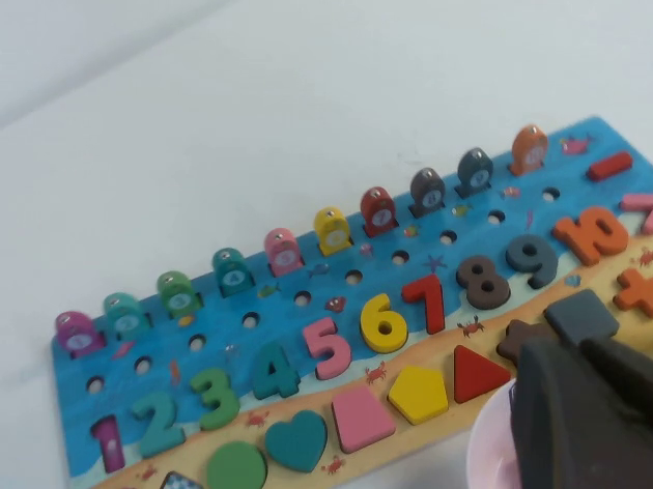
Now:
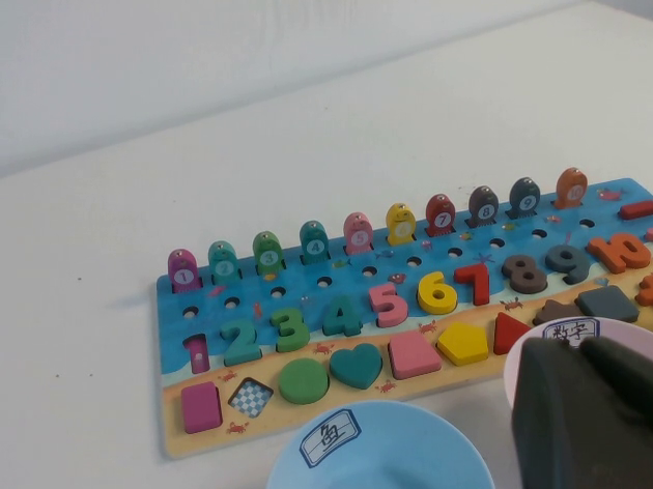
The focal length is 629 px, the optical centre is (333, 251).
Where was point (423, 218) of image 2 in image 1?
[359, 212]
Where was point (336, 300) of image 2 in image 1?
[266, 350]
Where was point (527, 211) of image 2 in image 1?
[479, 187]
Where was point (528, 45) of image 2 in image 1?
out of view
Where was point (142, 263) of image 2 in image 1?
[34, 315]
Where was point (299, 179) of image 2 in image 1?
[211, 167]
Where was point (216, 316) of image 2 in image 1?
[126, 386]
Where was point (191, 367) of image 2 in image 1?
[103, 463]
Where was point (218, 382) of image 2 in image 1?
[136, 483]
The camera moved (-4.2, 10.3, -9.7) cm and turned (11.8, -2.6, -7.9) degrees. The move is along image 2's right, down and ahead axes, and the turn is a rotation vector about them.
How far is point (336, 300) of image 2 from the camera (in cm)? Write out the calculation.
Same point in image 1: (266, 350)
Lens distortion: small
Without the rotation = (266, 350) rotated by (-11.8, 2.6, 7.9) degrees = (269, 479)
Parallax in y = 479 - 300 = 179 px
Pixels from centre = 479 - 251 = 228 px
Depth = (focal length * move down - pixels from centre * move ahead) / parallax = (629 * 10.3 - 228 * (-9.7)) / 179 = (6478.7 - (-2211.6)) / 179 = 8690.3 / 179 = 48.5 cm
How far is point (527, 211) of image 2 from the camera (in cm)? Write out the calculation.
Same point in image 1: (479, 187)
Lens distortion: small
Without the rotation = (479, 187) rotated by (-11.8, 2.6, 7.9) degrees = (509, 340)
Parallax in y = 340 - 211 = 129 px
Pixels from centre = 340 - 251 = 89 px
Depth = (focal length * move down - pixels from centre * move ahead) / parallax = (629 * 10.3 - 89 * (-9.7)) / 129 = (6478.7 - (-863.3)) / 129 = 7342 / 129 = 56.9 cm
